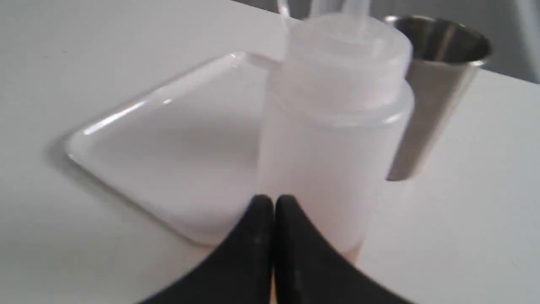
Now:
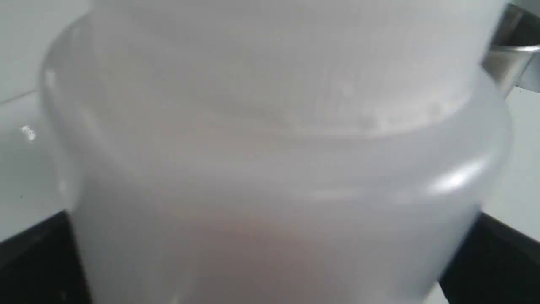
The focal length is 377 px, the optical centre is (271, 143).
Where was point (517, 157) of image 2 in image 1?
[494, 136]
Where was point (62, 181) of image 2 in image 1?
[182, 155]
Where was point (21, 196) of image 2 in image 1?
[162, 164]
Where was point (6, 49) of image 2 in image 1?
[118, 66]
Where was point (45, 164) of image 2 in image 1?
[170, 145]
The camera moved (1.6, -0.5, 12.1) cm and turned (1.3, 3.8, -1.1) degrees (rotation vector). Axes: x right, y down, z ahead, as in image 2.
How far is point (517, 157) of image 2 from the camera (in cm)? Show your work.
Match in image 1: (494, 136)
Lens distortion: small
Corrected for the turn = (494, 136) rotated by (-1.3, -3.8, 1.1) degrees = (461, 149)
Shift in x = 461 - 517 = -56 px
Pixels from centre = 461 - 271 = 190 px
Depth = (focal length * move right - pixels from centre * move ahead) / shift = (377 * 1.6 - 190 * 12.1) / (-56) = (603.2 - 2299) / (-56) = -1695.8 / (-56) = 30.3 cm
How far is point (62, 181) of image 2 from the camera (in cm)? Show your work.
Match in image 1: (182, 155)
Lens distortion: small
Corrected for the turn = (182, 155) rotated by (-1.3, -3.8, 1.1) degrees = (155, 162)
Shift in x = 155 - 62 = 93 px
Pixels from centre = 155 - 271 = -116 px
Depth = (focal length * move right - pixels from centre * move ahead) / shift = (377 * 1.6 - (-116) * 12.1) / 93 = (603.2 - (-1403.6)) / 93 = 2006.8 / 93 = 21.6 cm
